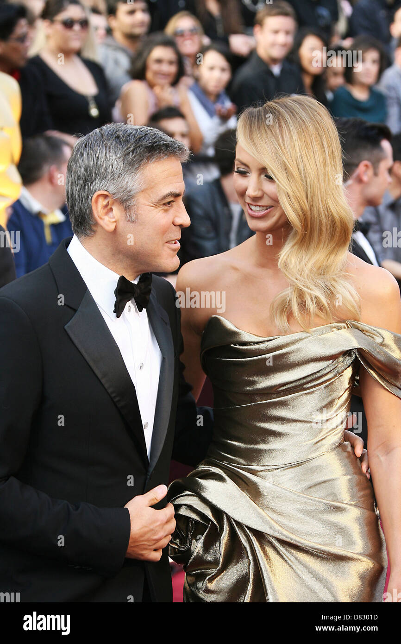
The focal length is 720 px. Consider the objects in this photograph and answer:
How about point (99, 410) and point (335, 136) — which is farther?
point (335, 136)

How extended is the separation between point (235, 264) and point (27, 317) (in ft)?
2.78

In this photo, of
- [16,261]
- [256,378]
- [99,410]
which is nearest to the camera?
[99,410]

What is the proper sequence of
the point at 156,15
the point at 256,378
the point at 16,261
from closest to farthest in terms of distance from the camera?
1. the point at 256,378
2. the point at 16,261
3. the point at 156,15

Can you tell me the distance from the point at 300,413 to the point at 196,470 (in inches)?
13.1

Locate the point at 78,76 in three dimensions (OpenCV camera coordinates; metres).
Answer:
(-0.77, -1.55, 4.54)

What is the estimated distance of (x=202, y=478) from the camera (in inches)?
78.0

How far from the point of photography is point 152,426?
1.73 metres

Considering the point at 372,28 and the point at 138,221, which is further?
the point at 372,28

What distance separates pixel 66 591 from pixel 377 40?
17.1ft

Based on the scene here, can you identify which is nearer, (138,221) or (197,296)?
(138,221)

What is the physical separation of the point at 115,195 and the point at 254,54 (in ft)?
13.0

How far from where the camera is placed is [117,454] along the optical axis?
1623 mm

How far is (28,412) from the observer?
1509mm

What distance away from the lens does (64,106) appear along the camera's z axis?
444 centimetres

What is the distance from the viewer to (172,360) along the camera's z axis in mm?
1817

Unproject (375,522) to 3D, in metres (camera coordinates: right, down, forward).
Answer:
(0.47, 0.54, 1.93)

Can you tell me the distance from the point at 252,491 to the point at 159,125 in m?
3.27

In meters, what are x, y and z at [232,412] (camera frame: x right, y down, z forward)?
(0.09, 0.25, 2.02)

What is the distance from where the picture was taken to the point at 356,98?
17.9ft

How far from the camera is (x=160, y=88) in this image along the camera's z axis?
16.0 ft

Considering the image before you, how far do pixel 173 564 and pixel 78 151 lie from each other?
6.93ft

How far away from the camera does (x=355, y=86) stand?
5504 millimetres
